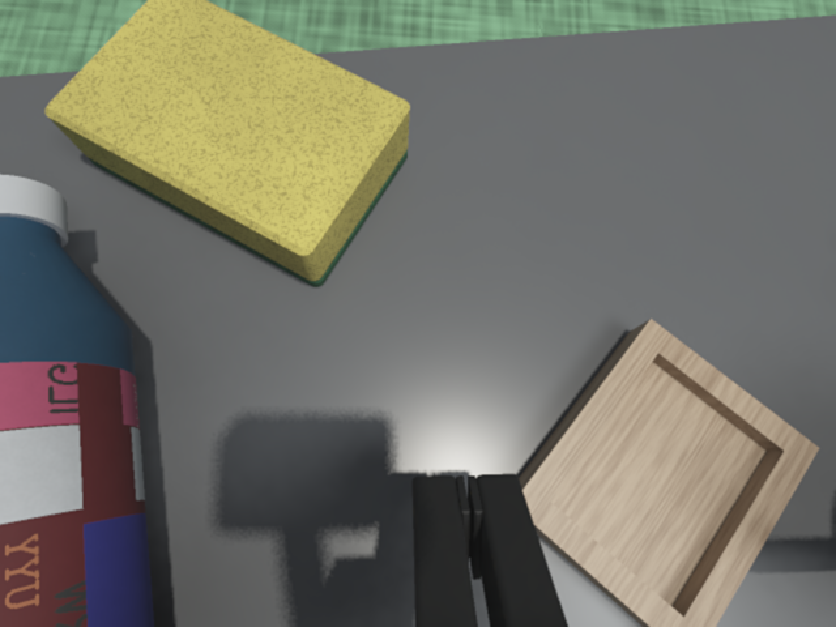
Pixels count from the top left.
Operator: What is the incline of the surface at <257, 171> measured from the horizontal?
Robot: ~0 degrees
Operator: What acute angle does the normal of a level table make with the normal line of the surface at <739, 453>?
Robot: ~0 degrees
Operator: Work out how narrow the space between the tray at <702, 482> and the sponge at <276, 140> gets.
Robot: ~10 centimetres
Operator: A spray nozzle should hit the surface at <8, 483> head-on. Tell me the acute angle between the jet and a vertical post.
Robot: ~33 degrees
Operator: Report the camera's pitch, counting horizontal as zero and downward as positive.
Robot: ~73 degrees
